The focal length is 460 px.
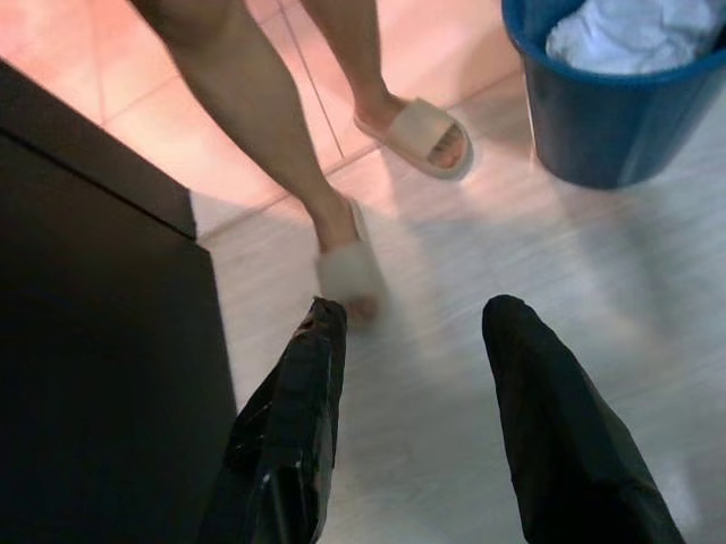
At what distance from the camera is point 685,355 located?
1.996 ft

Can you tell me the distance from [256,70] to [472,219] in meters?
0.425

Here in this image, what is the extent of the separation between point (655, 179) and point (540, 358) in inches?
29.84

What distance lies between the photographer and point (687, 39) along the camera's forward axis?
1.971 feet

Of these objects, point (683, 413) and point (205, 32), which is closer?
point (205, 32)

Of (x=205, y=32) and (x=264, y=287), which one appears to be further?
(x=264, y=287)

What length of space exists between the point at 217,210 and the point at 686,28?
2.799 feet

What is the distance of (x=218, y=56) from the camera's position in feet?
1.548

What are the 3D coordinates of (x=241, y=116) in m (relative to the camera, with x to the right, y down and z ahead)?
(-0.143, -0.177, 0.530)

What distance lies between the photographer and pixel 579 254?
69.9 cm

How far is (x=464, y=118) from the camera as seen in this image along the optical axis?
2.781 ft

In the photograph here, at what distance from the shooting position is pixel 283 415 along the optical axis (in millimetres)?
67

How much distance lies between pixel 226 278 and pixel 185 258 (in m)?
0.114

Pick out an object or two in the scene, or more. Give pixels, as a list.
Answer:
- dark cabinet (92,341)

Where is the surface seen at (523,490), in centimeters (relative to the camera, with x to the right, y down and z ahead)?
(2.6, 3.7, 7.7)

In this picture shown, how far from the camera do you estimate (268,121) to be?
0.548 metres

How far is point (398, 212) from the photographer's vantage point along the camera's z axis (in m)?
0.832

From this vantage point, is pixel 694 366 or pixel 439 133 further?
pixel 439 133
